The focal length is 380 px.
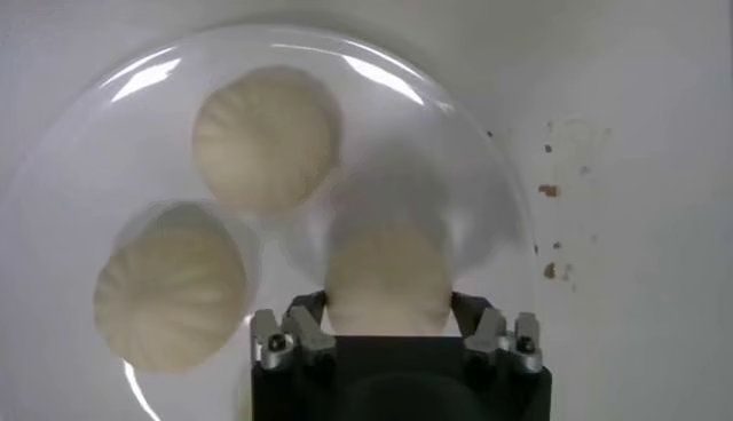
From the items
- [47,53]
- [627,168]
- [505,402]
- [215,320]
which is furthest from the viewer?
[627,168]

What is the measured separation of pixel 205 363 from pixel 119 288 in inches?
2.78

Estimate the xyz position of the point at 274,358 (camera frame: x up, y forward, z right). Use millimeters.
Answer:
(-55, 140, -36)

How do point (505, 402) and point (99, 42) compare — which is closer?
point (505, 402)

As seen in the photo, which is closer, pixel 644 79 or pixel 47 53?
pixel 47 53

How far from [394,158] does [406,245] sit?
0.056 m

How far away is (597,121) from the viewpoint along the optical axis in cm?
26.3

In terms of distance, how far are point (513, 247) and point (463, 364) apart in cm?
11.7

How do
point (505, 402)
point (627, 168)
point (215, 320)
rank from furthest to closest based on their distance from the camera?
point (627, 168) → point (215, 320) → point (505, 402)

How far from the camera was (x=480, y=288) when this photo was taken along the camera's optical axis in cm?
24.6

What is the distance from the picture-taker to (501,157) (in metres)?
0.241

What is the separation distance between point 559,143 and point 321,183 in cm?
16.7

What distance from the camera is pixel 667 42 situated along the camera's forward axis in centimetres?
26.8

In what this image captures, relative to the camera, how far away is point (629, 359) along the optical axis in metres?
0.262

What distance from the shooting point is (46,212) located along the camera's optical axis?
0.211 metres

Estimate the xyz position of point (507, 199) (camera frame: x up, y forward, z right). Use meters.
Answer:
(0.008, 0.241, 0.088)

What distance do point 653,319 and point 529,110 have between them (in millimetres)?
173

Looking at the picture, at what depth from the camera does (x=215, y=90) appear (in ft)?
0.716

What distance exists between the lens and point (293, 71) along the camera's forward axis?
22.5 cm

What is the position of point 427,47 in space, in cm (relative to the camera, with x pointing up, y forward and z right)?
(11.1, 25.3, 3.8)

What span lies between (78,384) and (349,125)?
22.7 centimetres

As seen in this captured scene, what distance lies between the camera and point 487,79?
0.841 ft

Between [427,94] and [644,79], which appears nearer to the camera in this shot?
[427,94]
